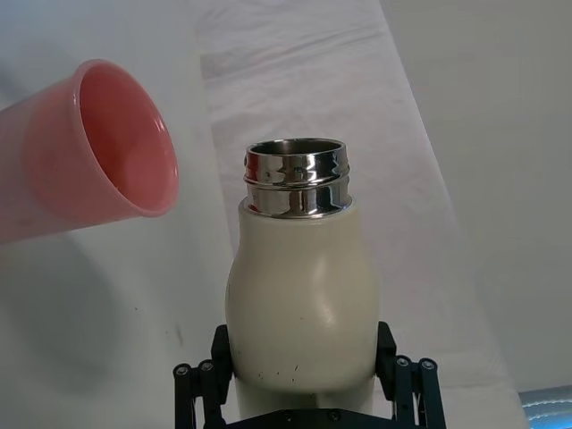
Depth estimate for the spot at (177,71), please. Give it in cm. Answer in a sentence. The depth of the spot at (177,71) is 45.0 cm.
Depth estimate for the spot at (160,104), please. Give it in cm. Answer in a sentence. The depth of the spot at (160,104) is 37.5 cm.
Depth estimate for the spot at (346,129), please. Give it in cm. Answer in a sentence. The depth of the spot at (346,129) is 54.6 cm.
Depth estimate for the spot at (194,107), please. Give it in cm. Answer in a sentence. The depth of the spot at (194,107) is 47.1 cm.
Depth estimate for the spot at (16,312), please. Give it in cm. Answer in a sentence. The depth of the spot at (16,312) is 16.4 cm.
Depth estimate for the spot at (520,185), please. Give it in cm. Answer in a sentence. The depth of the spot at (520,185) is 71.8 cm.
